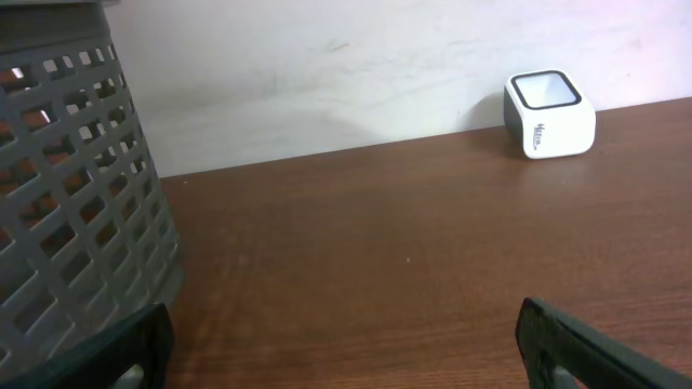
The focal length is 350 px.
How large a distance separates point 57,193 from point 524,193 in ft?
1.47

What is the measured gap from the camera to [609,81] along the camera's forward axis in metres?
0.56

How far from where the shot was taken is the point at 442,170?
0.51 meters

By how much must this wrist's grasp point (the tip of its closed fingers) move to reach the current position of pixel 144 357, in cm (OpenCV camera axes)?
(-4.7, 0.4, -1.3)

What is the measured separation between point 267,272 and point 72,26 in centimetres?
26.7

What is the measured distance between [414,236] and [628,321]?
0.20m

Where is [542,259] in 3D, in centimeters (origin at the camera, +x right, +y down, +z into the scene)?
(18.4, 6.1, 33.1)

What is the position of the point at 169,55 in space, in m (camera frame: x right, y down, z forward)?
(-0.297, -0.233, 0.579)

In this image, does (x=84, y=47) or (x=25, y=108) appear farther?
(x=84, y=47)

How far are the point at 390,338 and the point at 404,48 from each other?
0.44 metres

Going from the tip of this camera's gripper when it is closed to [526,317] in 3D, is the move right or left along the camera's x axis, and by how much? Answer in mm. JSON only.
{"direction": "right", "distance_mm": 47}

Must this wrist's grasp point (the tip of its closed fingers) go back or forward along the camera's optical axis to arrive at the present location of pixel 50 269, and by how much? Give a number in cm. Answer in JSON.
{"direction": "forward", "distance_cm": 10.6}

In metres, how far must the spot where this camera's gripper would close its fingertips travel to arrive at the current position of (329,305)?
0.24

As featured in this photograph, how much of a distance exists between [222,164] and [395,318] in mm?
497

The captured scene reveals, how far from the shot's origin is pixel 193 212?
1.755 feet

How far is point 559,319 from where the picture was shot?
80mm

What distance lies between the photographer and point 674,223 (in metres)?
0.34

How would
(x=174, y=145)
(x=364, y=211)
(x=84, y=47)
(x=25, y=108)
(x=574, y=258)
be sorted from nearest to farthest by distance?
1. (x=25, y=108)
2. (x=84, y=47)
3. (x=574, y=258)
4. (x=364, y=211)
5. (x=174, y=145)

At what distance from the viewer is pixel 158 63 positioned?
0.59m

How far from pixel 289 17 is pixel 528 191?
0.43 metres

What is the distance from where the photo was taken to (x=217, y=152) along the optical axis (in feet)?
2.17

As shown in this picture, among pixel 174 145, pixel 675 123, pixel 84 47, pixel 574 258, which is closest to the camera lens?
pixel 84 47

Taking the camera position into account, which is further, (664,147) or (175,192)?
(175,192)

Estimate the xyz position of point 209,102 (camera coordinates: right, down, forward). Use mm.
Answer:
(-244, -165, 615)

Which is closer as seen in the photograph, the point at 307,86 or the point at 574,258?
the point at 574,258

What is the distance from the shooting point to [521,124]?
47.9cm

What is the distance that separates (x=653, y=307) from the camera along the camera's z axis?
268mm
